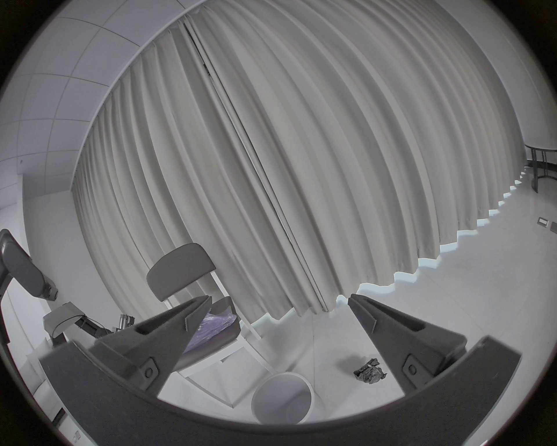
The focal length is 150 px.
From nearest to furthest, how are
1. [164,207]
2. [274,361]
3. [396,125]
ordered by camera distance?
[396,125] < [274,361] < [164,207]

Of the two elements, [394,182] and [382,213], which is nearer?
[394,182]

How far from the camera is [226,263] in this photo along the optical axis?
1016mm

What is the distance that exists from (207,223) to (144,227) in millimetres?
689

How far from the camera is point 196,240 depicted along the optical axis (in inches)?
36.86

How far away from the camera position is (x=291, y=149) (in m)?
0.719

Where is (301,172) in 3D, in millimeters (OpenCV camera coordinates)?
(117, -257, 741)

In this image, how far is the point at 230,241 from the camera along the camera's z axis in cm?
88.5

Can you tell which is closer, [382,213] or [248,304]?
[382,213]

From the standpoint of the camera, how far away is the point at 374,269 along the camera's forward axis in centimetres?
81.3

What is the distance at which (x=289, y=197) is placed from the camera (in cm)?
77.2

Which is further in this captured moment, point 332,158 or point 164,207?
point 164,207

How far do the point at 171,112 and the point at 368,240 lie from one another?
1497mm

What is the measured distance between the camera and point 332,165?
29.08 inches

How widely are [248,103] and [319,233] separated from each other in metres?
0.856

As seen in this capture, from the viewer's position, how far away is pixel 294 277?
3.093 feet

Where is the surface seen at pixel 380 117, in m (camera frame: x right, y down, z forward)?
(0.558, -0.575, 0.615)

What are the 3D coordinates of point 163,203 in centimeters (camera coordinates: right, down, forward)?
(-84.0, -14.5, 93.0)

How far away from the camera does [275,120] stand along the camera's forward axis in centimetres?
69.3

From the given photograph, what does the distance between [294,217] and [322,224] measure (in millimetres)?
159

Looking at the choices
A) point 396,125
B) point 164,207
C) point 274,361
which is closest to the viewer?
point 396,125

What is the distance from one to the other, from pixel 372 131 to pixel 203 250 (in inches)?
43.12

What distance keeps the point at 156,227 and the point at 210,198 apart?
0.627 meters
